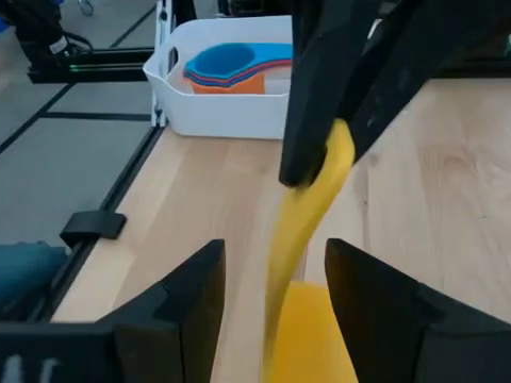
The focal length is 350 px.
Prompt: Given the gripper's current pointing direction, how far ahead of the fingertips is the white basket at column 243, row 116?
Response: Roughly 9.7in.

